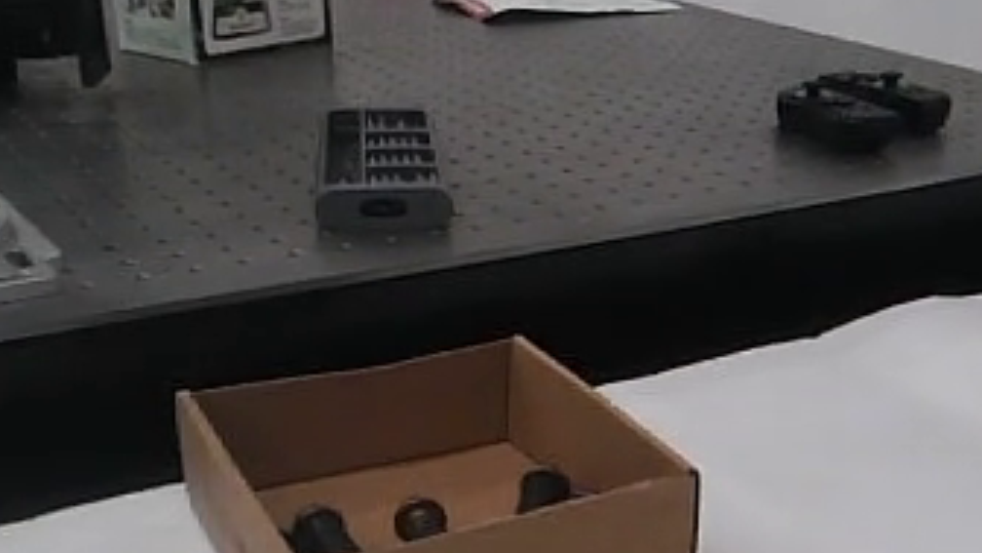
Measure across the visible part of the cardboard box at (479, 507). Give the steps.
Real span ≈ 17.3 cm
Endpoints: (217, 549), (694, 473)
Span in pixels = √((694 − 217)² + (549 − 473)²) = 483 px
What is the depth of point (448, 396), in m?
0.612
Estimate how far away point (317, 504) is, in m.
0.541
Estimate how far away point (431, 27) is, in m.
1.315
